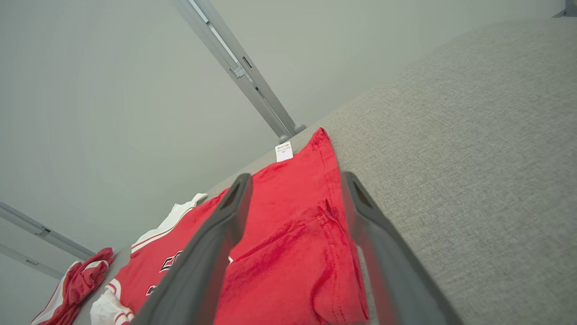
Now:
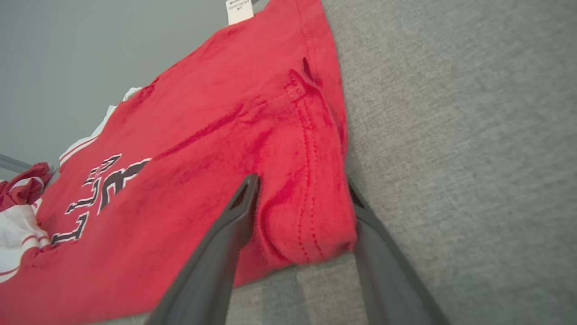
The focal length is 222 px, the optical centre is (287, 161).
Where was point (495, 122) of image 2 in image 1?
[428, 243]
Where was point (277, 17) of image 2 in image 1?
[309, 161]
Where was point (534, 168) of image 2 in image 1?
[448, 269]
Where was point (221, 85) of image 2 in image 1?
[273, 204]
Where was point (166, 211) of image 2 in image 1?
[237, 293]
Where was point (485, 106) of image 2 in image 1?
[424, 234]
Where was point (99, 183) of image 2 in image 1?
hidden
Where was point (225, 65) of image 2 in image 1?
[275, 190]
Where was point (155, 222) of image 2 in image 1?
[229, 301]
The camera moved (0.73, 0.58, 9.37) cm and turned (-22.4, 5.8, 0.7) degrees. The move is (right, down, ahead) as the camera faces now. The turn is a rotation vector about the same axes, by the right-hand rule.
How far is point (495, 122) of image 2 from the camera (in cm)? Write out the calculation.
In image 1: (428, 243)
Lens distortion: too large to triangulate
Depth ≈ 7.7 cm
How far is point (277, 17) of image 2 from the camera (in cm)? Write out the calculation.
In image 1: (309, 161)
Lens distortion: small
Without the rotation = (309, 161) rotated by (22.4, -5.8, -0.7) degrees = (286, 70)
Parallax in y = 70 - 17 = 53 px
Pixels from centre = 70 - 161 = -91 px
Depth = (focal length * move down - pixels from centre * move ahead) / parallax = (222 * 0.58 - (-91) * 9.37) / 53 = (128.76 - (-852.67)) / 53 = 981.43 / 53 = 18.5 cm
